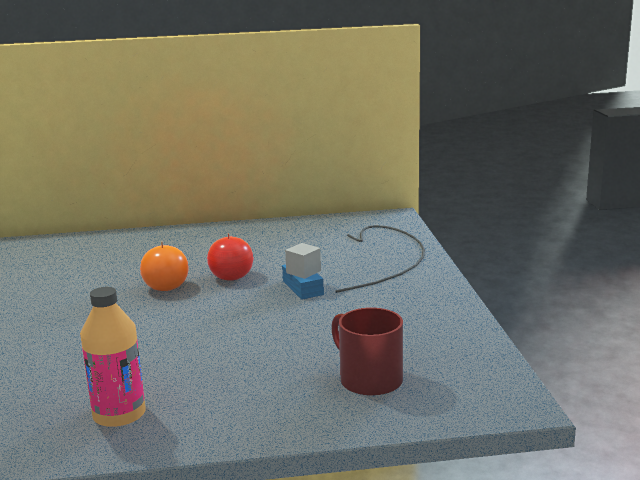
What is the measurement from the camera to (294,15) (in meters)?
4.457

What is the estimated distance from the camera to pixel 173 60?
5.193ft

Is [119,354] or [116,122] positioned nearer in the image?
[119,354]

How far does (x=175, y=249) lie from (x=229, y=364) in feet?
0.973

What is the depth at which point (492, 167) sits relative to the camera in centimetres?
422.7

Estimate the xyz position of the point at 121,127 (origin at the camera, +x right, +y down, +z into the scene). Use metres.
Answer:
(-0.379, -0.215, 1.614)

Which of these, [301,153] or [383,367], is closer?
[383,367]

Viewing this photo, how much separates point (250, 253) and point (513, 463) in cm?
91.7

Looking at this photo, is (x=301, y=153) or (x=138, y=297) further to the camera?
(x=301, y=153)

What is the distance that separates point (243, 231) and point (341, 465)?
75.6cm

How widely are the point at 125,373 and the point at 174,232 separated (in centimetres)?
67.9

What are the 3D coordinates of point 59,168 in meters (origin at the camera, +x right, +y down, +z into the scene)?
(-0.501, -0.137, 1.626)

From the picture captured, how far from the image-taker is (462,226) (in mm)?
3436

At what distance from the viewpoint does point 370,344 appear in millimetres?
1036

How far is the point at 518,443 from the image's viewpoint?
98.1cm

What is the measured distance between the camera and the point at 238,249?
1387 millimetres

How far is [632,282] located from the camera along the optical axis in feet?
9.392
